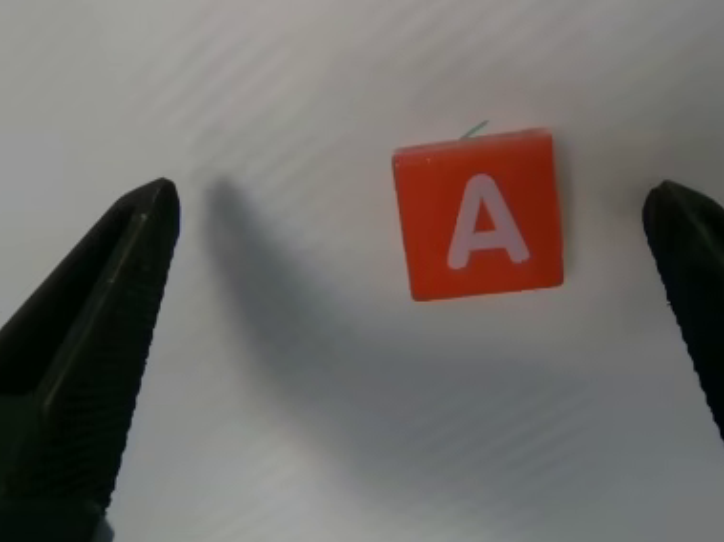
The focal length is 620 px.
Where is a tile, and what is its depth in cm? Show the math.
Location: (478, 214)
Endpoints: (401, 223), (559, 206)
Size in pixels = √((559 - 401)² + (223 - 206)²) = 159 px
Real size ≈ 3.0 cm
Depth = focal length × real size / size in pixels = 620 × 3.0 / 159 = 11.7 cm
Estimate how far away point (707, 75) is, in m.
0.120
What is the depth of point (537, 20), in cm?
12.1
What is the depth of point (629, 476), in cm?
14.3
